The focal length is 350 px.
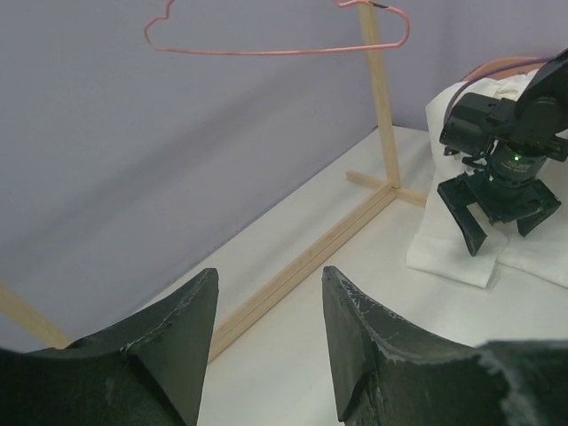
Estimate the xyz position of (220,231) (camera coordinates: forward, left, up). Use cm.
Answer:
(81.0, 15.9, -3.5)

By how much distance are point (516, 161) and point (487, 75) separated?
1.197 feet

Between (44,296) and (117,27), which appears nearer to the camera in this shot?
(117,27)

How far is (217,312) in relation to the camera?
0.63 m

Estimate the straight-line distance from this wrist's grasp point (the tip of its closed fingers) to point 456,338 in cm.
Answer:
40.8

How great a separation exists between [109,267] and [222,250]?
0.742 feet

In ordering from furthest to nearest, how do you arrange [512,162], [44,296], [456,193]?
[44,296]
[456,193]
[512,162]

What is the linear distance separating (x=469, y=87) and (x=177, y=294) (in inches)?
23.35

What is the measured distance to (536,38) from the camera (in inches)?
24.84

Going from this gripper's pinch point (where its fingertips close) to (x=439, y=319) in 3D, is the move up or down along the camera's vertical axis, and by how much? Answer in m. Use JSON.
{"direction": "down", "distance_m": 0.121}

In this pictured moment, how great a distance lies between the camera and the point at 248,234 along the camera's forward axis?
2.548ft

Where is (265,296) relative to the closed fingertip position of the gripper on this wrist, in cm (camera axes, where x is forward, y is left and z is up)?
(44.0, 3.0, -11.3)

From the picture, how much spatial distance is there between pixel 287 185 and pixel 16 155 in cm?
55.1

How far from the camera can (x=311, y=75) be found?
2.705ft

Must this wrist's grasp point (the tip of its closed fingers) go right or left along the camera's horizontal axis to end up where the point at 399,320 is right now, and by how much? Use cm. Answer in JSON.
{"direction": "right", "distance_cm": 3.7}

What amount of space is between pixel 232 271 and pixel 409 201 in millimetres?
382

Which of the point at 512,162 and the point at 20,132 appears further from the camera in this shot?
the point at 20,132

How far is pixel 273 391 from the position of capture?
48.0 centimetres

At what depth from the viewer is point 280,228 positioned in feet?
2.50

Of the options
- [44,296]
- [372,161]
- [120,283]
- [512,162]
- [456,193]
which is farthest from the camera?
[372,161]

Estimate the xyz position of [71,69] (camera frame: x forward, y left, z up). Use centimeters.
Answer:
(54.4, 34.6, 23.4)

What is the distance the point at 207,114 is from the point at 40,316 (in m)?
0.47

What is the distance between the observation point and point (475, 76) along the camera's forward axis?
666 millimetres

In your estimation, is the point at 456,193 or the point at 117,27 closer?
the point at 456,193

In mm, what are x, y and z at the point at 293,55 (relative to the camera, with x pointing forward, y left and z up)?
(777, -11, 363)

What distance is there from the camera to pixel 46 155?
1.841ft

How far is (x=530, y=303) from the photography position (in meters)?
0.46
